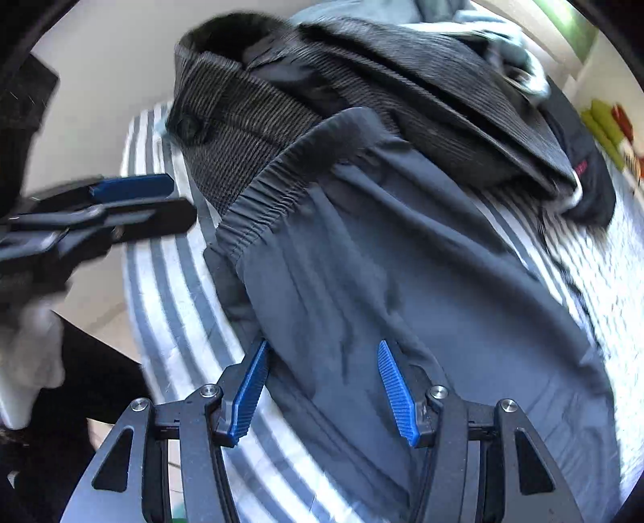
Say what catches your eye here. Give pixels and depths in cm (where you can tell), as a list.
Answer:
- waistband [273, 197]: 12.5 cm
- black garment [580, 160]
- pants [382, 281]: 11.9 cm

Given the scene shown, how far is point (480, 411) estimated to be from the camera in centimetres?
6.2

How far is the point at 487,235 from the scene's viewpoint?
0.120 meters

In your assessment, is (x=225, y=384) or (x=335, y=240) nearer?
(x=225, y=384)

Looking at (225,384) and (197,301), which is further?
(197,301)

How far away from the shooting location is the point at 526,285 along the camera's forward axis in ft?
0.359

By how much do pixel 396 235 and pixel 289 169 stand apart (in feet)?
0.213

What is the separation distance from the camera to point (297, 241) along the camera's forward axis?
125 mm

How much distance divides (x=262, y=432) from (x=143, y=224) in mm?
119

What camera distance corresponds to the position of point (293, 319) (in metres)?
0.116

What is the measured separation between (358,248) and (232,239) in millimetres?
67

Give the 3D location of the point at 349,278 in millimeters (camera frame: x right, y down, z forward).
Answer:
(12, -2, 119)

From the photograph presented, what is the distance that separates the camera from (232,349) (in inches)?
5.10

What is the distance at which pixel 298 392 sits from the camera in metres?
0.114

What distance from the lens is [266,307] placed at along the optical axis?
11.6 centimetres

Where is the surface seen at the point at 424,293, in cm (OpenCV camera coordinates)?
(5.1, 0.6, 12.1)

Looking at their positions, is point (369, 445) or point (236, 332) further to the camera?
point (236, 332)
